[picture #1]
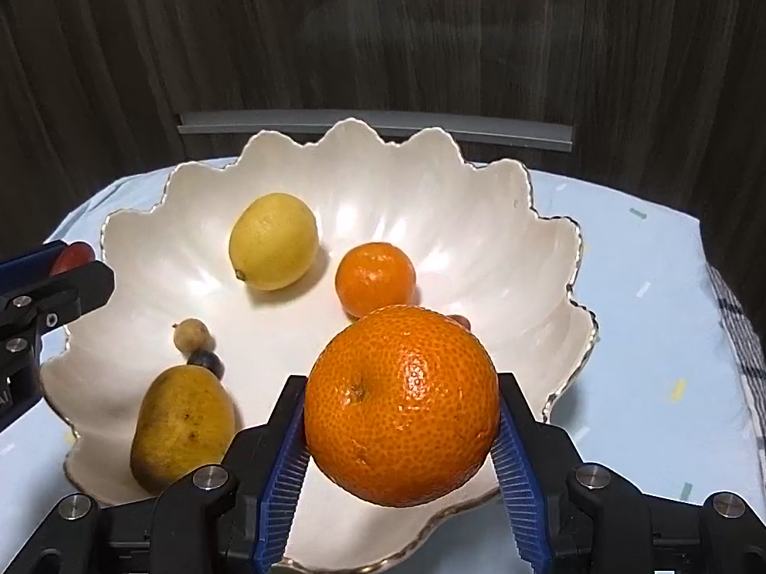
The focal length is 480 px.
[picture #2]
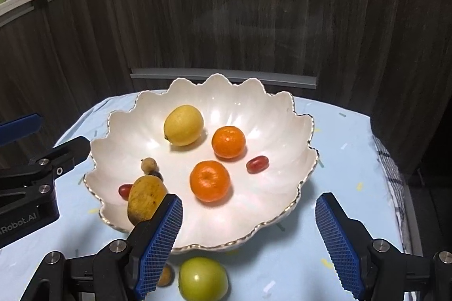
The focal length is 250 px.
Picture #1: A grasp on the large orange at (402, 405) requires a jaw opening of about 0.041 m.
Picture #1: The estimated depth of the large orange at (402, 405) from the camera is 0.090 m.
